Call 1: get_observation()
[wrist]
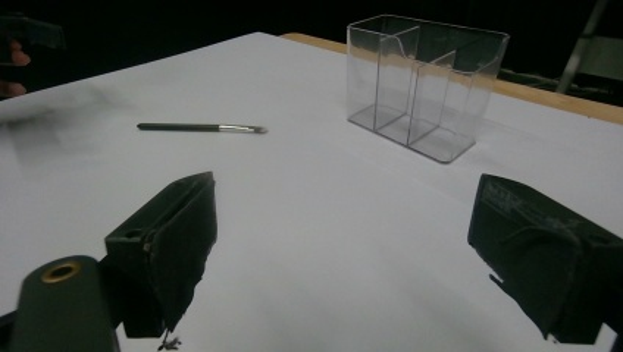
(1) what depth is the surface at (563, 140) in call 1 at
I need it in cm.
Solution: 30.9 cm
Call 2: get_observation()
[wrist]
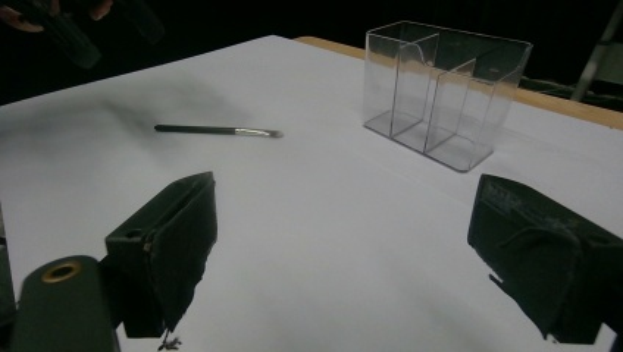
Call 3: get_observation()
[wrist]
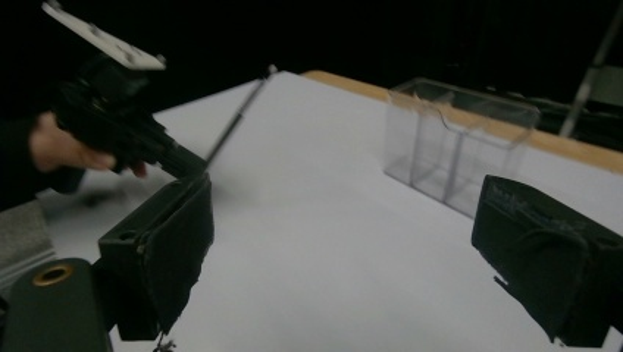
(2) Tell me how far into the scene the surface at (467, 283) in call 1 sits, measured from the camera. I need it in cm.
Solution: 19.6 cm
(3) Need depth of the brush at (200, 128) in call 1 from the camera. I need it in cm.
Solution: 36.1 cm
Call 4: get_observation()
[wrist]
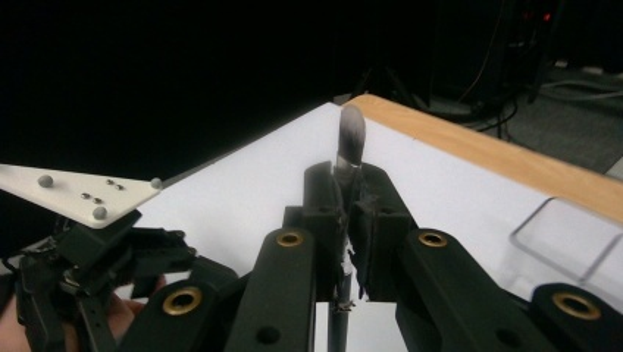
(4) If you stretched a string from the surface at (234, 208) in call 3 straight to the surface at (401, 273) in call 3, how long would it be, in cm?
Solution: 18.7 cm
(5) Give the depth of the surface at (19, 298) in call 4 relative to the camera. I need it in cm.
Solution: 18.0 cm
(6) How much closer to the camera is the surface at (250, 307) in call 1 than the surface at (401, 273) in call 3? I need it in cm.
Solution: 8.0 cm
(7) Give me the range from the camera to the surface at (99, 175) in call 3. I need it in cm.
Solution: 42.3 cm
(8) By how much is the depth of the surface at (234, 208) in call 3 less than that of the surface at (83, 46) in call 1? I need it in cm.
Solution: 53.3 cm
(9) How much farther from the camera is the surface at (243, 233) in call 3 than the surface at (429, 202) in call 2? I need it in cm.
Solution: 6.0 cm
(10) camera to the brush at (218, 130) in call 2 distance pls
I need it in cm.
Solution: 36.4 cm
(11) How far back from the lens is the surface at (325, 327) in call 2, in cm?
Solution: 18.4 cm
